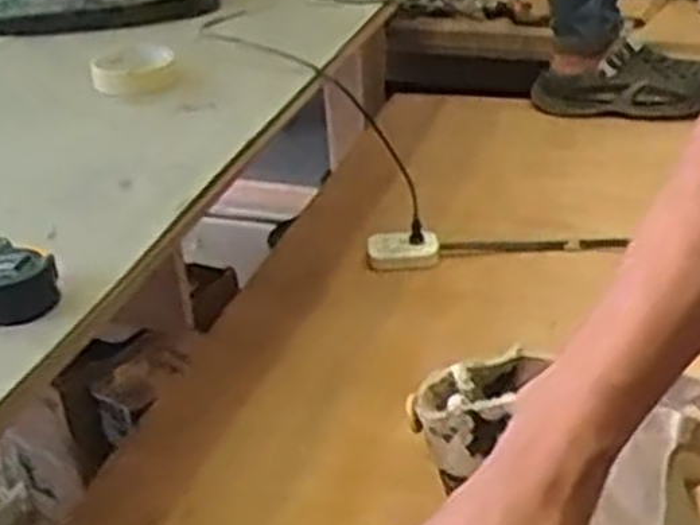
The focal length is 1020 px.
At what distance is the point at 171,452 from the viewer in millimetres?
927

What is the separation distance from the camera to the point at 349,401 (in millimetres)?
977

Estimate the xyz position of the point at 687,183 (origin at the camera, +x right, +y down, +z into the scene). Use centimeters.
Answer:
(13.0, -3.0, 38.7)

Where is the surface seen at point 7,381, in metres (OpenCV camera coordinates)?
(-0.203, 0.071, 0.615)

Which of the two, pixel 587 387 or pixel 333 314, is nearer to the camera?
pixel 587 387

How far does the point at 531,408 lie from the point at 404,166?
1008mm

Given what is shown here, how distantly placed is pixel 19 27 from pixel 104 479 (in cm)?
49.5

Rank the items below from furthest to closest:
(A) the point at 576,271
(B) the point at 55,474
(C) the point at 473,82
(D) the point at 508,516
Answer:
(C) the point at 473,82 → (B) the point at 55,474 → (A) the point at 576,271 → (D) the point at 508,516

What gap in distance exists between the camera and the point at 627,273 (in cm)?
38.7

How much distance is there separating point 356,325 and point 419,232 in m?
0.182

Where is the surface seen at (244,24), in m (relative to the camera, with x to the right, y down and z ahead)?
(-0.116, -0.261, 1.132)

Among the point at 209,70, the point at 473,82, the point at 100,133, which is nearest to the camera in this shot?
the point at 100,133

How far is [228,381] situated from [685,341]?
680 mm

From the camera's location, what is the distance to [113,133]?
0.898 metres

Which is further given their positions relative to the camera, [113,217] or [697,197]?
[113,217]

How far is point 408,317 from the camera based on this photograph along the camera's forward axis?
110.4cm

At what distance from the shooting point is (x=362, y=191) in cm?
132.4

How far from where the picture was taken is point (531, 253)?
120.8 centimetres

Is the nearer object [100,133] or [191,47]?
[100,133]

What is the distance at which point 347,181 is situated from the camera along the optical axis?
4.453 feet

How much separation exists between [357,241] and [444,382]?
1.604 ft

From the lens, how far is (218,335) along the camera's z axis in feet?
3.478
